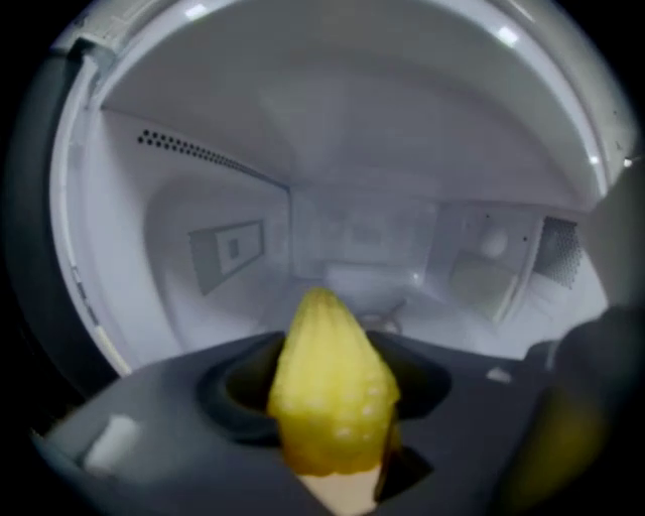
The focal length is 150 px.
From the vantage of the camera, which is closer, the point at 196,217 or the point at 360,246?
the point at 196,217

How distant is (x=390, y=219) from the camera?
0.840 feet

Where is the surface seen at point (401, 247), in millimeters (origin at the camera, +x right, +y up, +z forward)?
(150, 20, 273)

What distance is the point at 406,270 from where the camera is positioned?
285 mm

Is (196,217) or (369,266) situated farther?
(369,266)

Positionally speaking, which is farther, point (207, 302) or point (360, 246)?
point (360, 246)

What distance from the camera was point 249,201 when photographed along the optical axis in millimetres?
162

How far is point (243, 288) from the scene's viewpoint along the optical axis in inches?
6.24

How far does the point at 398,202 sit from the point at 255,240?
240mm

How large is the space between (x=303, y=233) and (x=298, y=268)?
0.07 m

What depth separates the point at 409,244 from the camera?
269mm

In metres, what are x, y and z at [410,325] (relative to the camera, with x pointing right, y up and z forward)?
(0.113, -0.088, 0.173)

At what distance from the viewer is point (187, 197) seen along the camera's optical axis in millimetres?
82

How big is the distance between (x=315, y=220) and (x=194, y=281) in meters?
0.21

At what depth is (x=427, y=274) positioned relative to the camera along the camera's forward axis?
0.878ft

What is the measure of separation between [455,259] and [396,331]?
0.521ft

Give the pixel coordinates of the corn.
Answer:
[328, 388]

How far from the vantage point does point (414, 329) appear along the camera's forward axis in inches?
6.48
